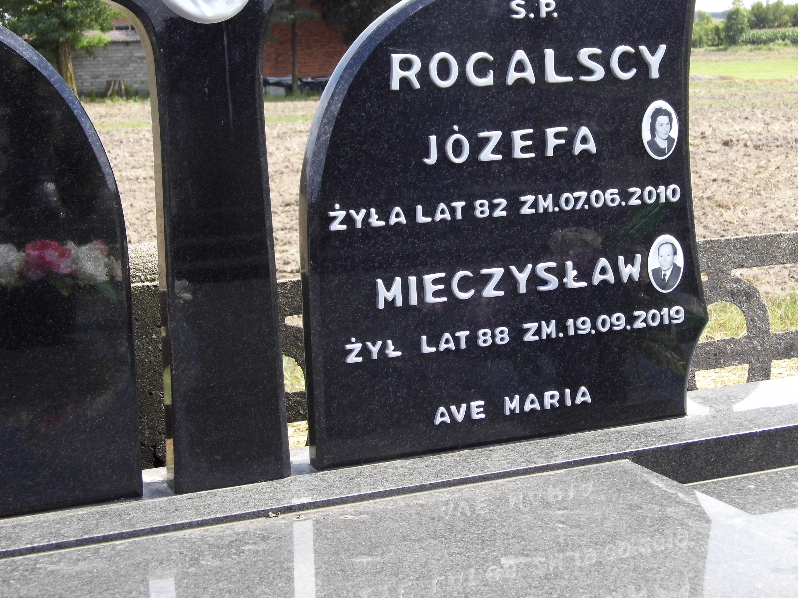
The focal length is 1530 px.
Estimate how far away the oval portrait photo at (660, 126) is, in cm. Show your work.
Opposite edges: (659, 100), (659, 159)
Real size ≈ 10.8 cm
Size in the image = 159 - 100 = 59 px
Depth = focal length * real size / size in the image = 1530 * 10.8 / 59 = 280.1 cm
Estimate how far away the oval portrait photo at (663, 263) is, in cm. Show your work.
Opposite edges: (665, 234), (665, 292)
Real size ≈ 10.8 cm
Size in the image = 292 - 234 = 58 px
Depth = focal length * real size / size in the image = 1530 * 10.8 / 58 = 284.9 cm
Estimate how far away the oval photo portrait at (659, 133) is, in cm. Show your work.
Opposite edges: (659, 100), (659, 159)
Real size ≈ 10.8 cm
Size in the image = 159 - 100 = 59 px
Depth = focal length * real size / size in the image = 1530 * 10.8 / 59 = 280.1 cm
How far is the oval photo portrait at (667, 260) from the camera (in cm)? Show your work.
Opposite edges: (666, 234), (664, 292)
Real size ≈ 10.7 cm
Size in the image = sqrt((666 - 664)^2 + (292 - 234)^2) = 58 px
Depth = focal length * real size / size in the image = 1530 * 10.7 / 58 = 282.3 cm
